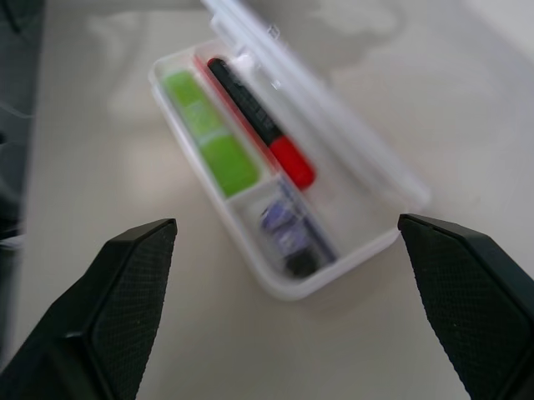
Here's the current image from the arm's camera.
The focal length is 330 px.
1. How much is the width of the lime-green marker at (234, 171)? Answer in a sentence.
I'd say 22 millimeters.
